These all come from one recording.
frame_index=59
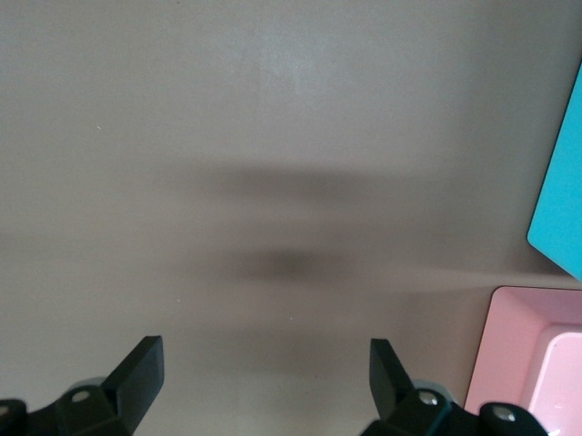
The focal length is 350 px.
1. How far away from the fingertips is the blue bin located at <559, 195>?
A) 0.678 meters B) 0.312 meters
B)
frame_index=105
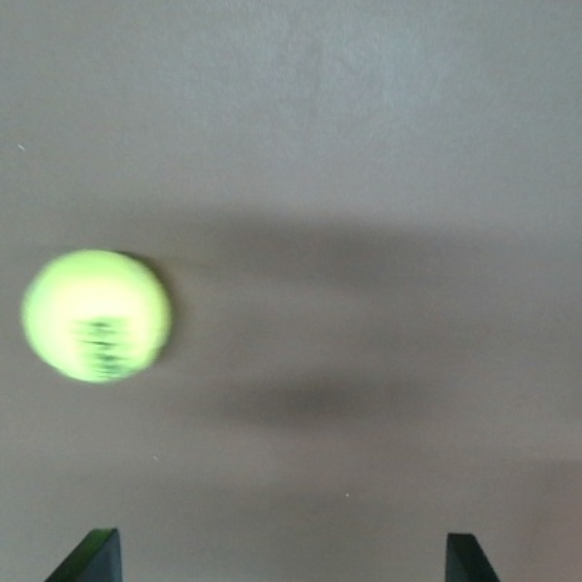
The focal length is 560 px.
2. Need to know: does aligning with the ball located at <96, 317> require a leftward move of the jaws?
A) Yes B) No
A)
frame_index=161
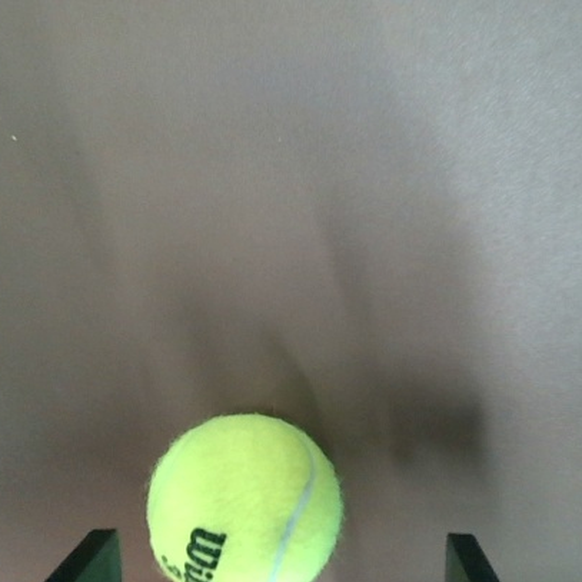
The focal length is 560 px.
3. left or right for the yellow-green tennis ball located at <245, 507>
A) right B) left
B)
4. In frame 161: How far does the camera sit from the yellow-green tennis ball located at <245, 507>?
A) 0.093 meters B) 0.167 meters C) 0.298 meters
B)
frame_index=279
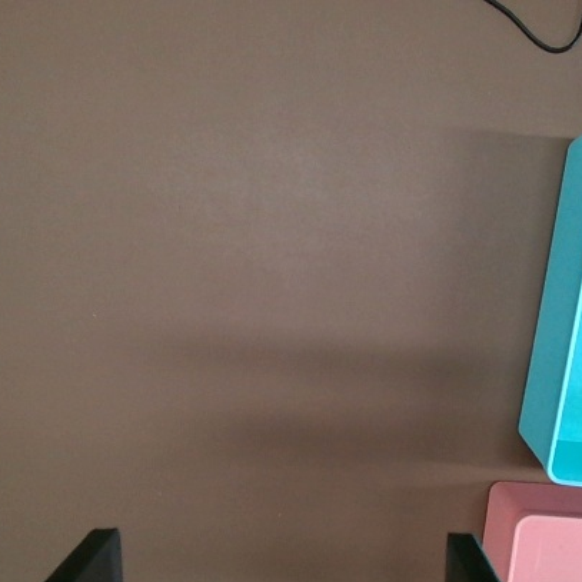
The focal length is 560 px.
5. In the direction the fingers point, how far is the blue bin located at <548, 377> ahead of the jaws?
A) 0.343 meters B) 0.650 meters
A)
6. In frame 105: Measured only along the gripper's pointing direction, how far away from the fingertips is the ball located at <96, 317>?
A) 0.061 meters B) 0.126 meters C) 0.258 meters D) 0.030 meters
B)
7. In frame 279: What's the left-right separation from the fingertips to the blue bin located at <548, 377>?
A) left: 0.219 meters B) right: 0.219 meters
B)
